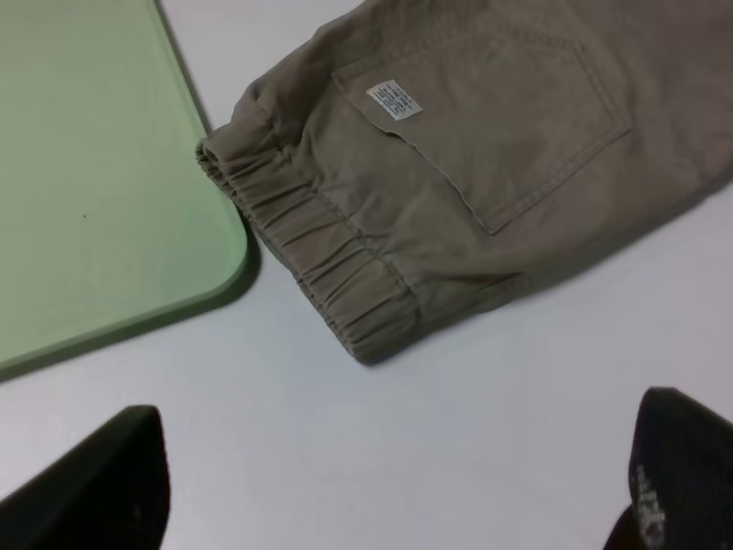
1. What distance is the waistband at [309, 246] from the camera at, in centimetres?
38.3 centimetres
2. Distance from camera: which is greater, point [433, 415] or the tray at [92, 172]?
the tray at [92, 172]
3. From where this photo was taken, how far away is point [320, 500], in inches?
13.3 inches
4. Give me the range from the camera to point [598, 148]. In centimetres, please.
43.1 centimetres
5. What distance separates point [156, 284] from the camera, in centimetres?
39.6 centimetres
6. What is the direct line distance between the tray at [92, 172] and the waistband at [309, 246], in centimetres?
15.8 centimetres
